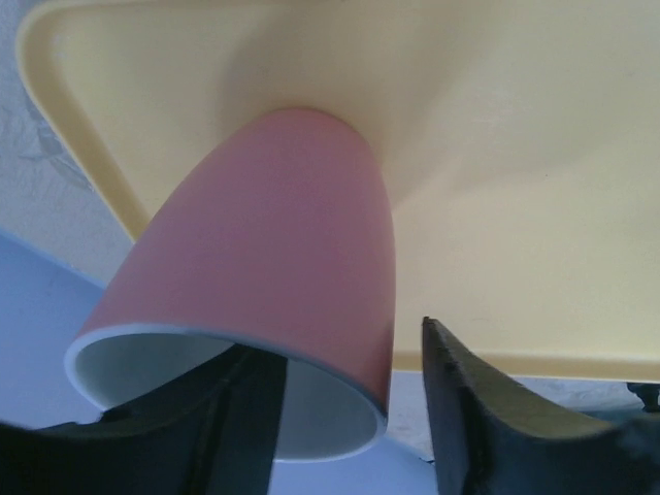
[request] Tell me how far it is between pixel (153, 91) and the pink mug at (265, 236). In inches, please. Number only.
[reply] 3.8
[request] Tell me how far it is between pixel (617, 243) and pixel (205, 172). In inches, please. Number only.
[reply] 6.7
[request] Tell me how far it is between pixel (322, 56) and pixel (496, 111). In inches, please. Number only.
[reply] 2.5
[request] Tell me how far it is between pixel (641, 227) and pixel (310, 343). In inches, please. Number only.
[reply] 6.3
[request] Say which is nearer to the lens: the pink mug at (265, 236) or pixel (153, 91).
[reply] pink mug at (265, 236)
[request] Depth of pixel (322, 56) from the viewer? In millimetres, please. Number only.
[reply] 147
